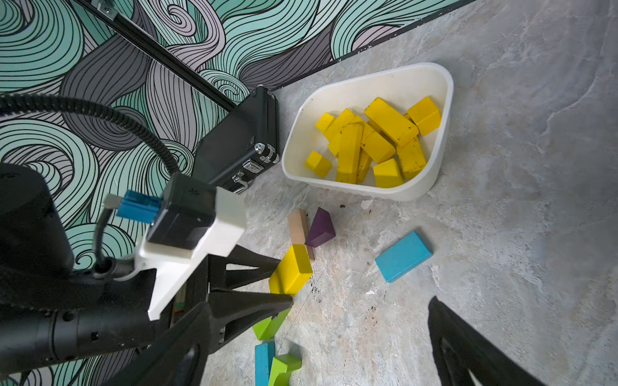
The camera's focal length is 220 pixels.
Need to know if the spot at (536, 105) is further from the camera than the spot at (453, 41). no
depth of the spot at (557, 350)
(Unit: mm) approx. 175 mm
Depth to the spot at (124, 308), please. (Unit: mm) approx. 147 mm
